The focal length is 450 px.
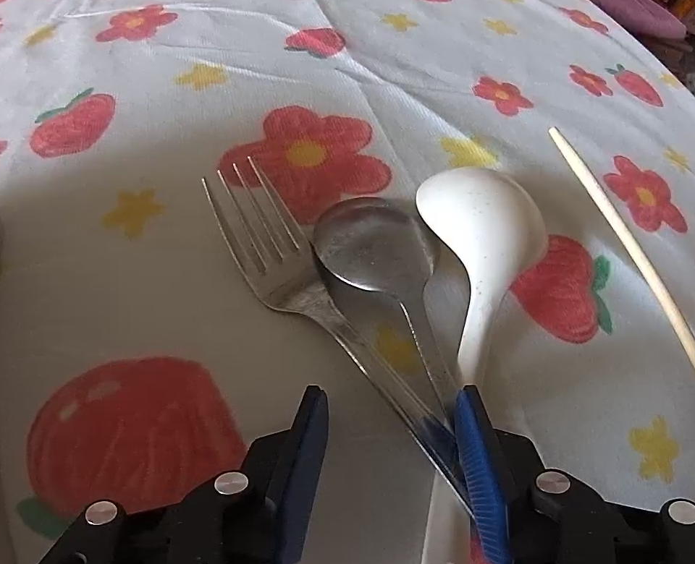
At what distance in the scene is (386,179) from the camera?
18.0cm

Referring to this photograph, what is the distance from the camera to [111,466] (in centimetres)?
11.3

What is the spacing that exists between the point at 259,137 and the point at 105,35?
16.4cm

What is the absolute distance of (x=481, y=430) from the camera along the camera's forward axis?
0.095 meters

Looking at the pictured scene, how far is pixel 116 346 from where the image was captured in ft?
0.434

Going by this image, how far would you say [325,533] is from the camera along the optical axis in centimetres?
11.1

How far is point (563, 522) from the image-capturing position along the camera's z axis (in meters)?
0.061

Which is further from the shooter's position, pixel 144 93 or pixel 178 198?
pixel 144 93

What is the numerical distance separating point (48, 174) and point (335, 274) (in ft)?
0.470

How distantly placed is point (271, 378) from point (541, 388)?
0.090 meters

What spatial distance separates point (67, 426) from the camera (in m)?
0.117

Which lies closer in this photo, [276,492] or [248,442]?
[276,492]

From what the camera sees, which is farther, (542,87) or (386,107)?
(542,87)

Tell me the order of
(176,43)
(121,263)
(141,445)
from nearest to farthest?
(141,445) → (121,263) → (176,43)

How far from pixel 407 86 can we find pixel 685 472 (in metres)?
0.224

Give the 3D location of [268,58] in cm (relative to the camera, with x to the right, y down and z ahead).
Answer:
(-4.6, -12.2, 22.0)

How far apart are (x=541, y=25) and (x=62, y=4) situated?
39.7 centimetres

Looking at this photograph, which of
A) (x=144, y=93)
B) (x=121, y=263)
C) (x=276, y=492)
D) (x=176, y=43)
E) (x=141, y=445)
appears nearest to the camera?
(x=276, y=492)

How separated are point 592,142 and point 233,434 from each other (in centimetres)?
23.2

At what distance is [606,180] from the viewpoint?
0.201 meters

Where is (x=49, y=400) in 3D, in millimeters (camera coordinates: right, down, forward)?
(-100, 38, 120)

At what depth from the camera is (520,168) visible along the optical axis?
0.636 feet

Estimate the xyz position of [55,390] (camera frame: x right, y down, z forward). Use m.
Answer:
(-0.098, 0.035, 0.122)
